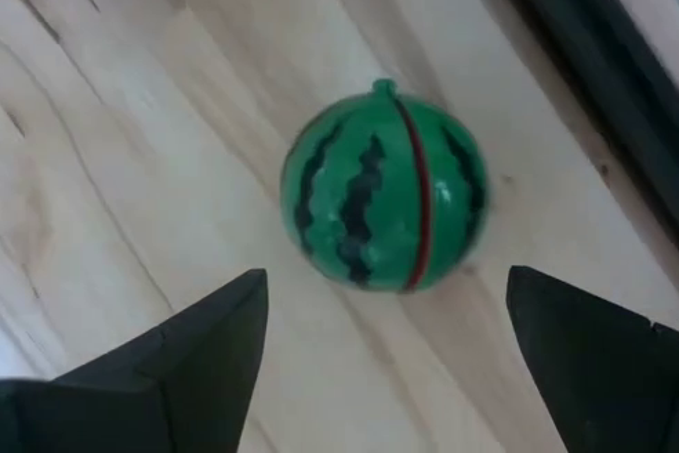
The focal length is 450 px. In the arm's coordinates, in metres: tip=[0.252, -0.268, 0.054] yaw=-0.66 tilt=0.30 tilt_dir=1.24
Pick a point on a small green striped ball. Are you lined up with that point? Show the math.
Small green striped ball: at (384, 187)
Where the gripper would land: (391, 268)
Offset right in the picture ≈ -0.002 m
Offset up in the picture ≈ 0.022 m
Picture right, in the arm's axes = (cos(yaw), sin(yaw)) = (cos(-0.66), sin(-0.66)) = (0.790, -0.613)
Picture up, in the arm's axes = (-sin(yaw), cos(yaw)) = (0.613, 0.790)
Move = offset right × picture right + offset up × picture up = -0.002 × (0.790, -0.613) + 0.022 × (0.613, 0.790) = (0.012, 0.019) m
Goal = tip + move = (0.252, -0.268) + (0.012, 0.019) = (0.264, -0.249) m
Length of the move = √(0.012² + 0.019²) = 0.022 m
Lined up (within 0.02 m)? 0.022 ≥ 0.02, so no
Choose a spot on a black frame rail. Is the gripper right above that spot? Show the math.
Black frame rail: at (676, 136)
Where the gripper would land: (391, 268)
Offset right in the picture ≈ 0.093 m
Offset up in the picture ≈ 0.039 m
Picture right, in the arm's axes = (cos(yaw), sin(yaw)) = (cos(-0.66), sin(-0.66)) = (0.790, -0.613)
Picture up, in the arm's axes = (-sin(yaw), cos(yaw)) = (0.613, 0.790)
Move = offset right × picture right + offset up × picture up = 0.093 × (0.790, -0.613) + 0.039 × (0.613, 0.790) = (0.097, -0.026) m
Goal = tip + move = (0.252, -0.268) + (0.097, -0.026) = (0.349, -0.294) m
Length of the move = √(0.097² + (-0.026)²) = 0.100 m
Lined up (within 0.02 m)? 0.100 ≥ 0.02, so no
